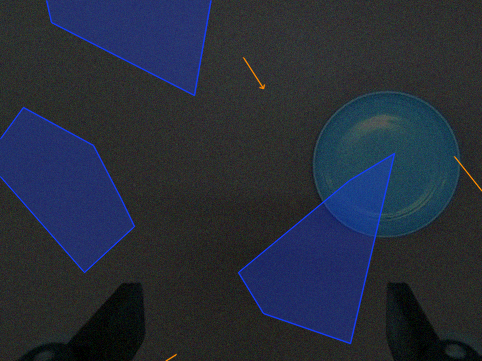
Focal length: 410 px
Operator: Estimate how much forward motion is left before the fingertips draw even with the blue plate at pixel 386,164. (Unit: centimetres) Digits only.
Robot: 40.1
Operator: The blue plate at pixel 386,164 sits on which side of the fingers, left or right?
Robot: right
